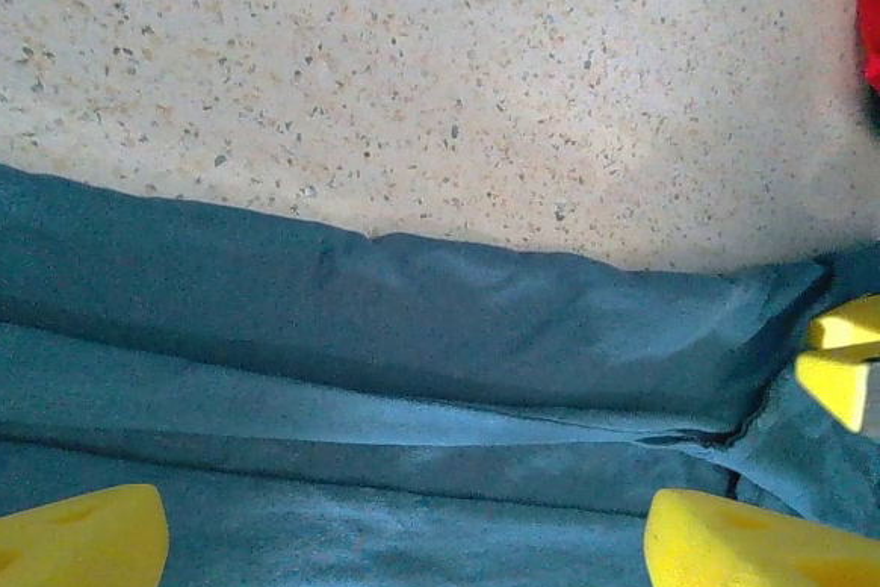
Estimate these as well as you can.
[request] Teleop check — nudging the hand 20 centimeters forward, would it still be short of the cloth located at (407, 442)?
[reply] No
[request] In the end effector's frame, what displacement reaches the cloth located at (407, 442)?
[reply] Right by 0.1 centimeters; down by 7.9 centimeters; forward by 11.1 centimeters
